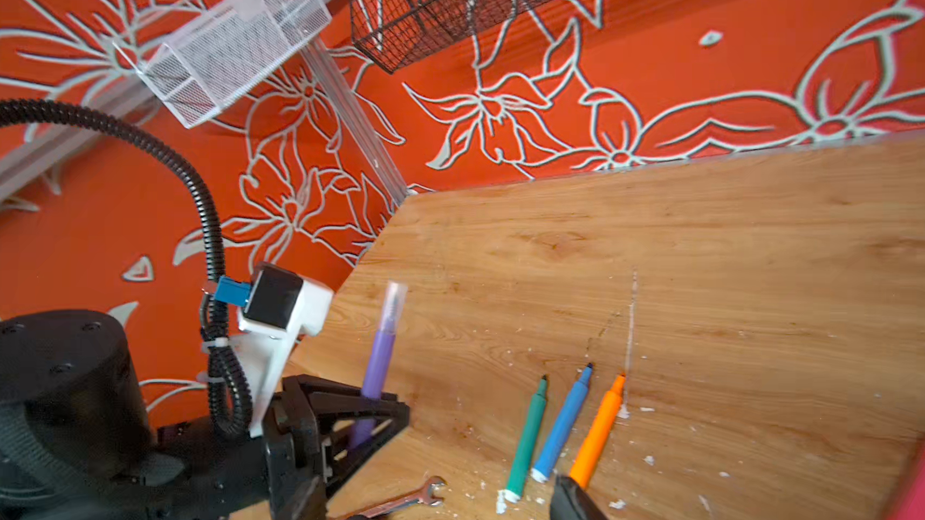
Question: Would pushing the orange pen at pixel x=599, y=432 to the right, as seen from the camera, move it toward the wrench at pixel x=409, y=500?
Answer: no

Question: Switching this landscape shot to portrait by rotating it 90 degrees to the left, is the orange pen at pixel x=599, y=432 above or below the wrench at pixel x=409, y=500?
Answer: above

